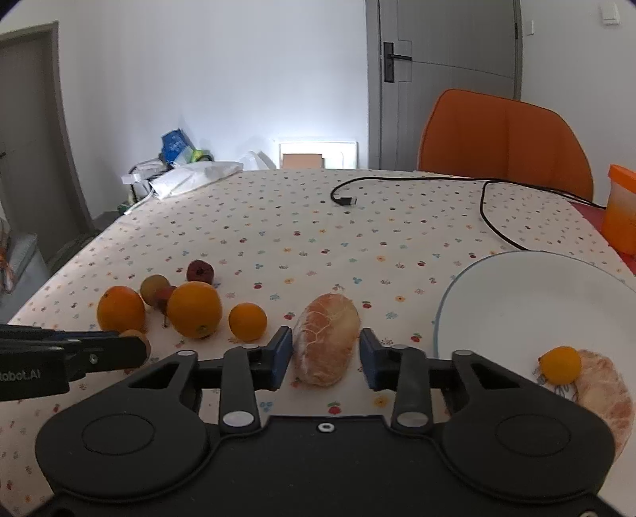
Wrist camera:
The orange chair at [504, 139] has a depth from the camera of 59 centimetres.
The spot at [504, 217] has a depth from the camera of 33 centimetres.
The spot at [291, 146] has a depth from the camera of 164 centimetres.
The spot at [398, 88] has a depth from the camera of 136 centimetres.
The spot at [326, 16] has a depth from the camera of 119 centimetres.
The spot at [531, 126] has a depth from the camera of 55 centimetres.
